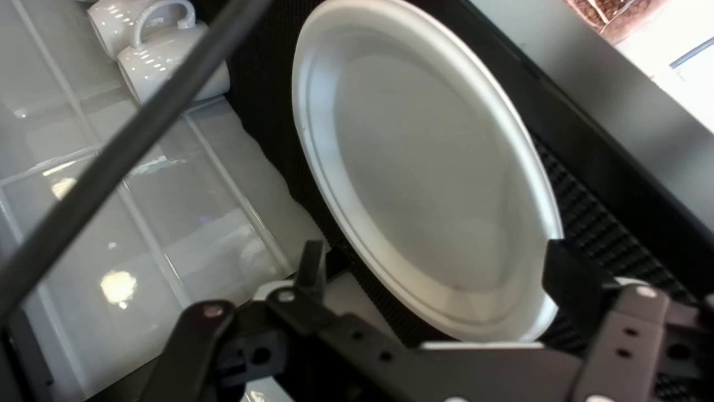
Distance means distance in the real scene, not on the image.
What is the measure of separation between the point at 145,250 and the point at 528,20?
419 mm

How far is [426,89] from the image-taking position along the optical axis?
19.2 centimetres

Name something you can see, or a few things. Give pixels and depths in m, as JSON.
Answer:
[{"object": "pale tiled wall", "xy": [201, 223], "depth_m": 0.458}, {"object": "white plate", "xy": [429, 168], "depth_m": 0.226}, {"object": "dark textured mat", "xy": [603, 218], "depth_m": 0.161}]

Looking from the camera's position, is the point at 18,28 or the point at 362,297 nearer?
the point at 362,297

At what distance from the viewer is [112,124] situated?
492 millimetres

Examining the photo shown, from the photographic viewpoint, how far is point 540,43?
16.5cm

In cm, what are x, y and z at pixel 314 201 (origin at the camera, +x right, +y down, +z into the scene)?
(-4.8, -0.2, 43.7)

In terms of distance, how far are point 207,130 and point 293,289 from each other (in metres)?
0.444

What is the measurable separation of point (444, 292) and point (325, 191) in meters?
0.129

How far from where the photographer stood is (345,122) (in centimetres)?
28.0

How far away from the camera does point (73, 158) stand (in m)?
0.467

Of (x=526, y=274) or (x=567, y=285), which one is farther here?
(x=526, y=274)

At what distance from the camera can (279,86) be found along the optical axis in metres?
0.372

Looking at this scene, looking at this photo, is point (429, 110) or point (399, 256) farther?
point (399, 256)

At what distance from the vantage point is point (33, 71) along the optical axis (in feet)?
1.659

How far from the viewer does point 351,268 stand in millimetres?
441

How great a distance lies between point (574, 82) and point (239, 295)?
37.1cm

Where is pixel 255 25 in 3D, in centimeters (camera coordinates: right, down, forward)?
(-9.1, -15.4, 35.6)
